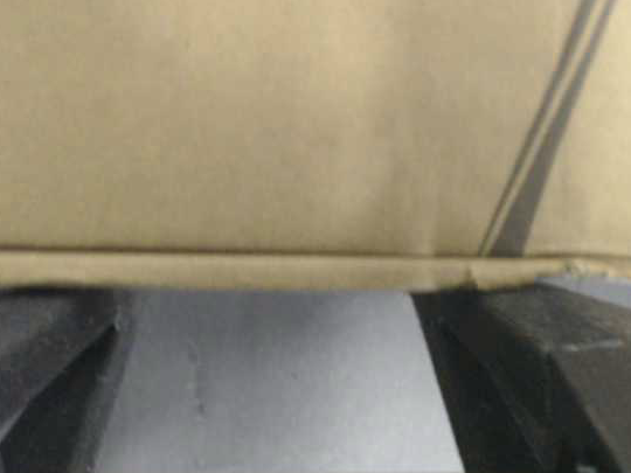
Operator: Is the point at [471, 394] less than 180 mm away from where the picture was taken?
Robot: yes
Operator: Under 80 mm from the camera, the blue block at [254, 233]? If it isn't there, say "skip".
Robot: skip
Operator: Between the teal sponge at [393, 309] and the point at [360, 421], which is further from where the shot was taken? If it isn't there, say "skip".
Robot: skip
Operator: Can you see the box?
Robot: yes
